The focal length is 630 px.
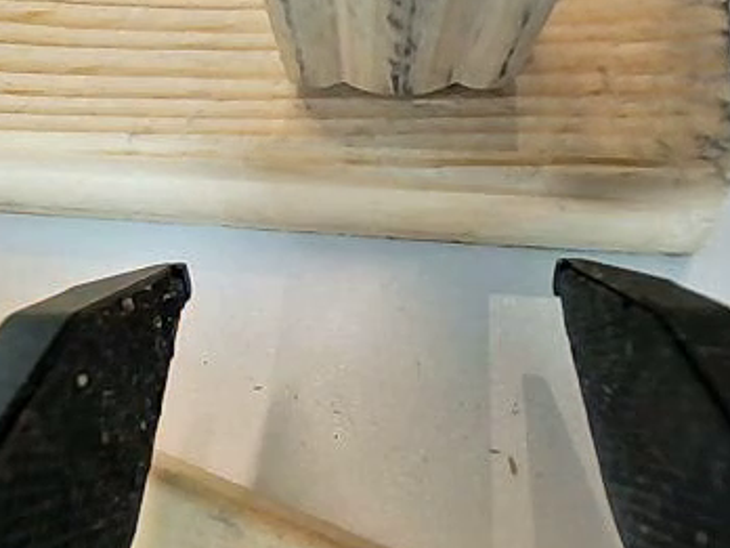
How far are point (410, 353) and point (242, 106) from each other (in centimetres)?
5.5

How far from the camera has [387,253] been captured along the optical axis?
0.410ft

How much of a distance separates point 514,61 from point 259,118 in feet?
0.145

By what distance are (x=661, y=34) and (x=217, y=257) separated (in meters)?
0.092

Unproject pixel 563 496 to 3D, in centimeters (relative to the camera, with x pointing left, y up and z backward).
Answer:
(-3.3, -3.7, -10.8)

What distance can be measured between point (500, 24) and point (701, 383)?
0.180 ft

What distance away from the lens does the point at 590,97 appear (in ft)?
0.331

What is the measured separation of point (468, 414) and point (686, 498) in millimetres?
51

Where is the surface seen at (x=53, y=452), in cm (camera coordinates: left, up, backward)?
(3.1, -1.8, -6.3)

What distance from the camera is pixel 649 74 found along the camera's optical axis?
3.96 inches

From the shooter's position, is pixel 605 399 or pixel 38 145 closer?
pixel 605 399

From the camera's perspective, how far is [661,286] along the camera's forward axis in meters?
0.081

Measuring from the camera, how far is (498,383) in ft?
0.381

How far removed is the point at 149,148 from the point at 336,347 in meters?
0.051

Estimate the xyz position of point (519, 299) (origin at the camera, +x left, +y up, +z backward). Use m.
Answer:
(-0.029, -0.005, -0.120)

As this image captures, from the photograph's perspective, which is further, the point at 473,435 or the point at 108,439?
the point at 473,435

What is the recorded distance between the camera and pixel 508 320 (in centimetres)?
11.9

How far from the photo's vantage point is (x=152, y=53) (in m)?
0.120

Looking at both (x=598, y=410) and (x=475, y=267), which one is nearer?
(x=598, y=410)

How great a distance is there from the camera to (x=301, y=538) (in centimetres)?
9.9

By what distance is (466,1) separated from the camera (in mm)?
84
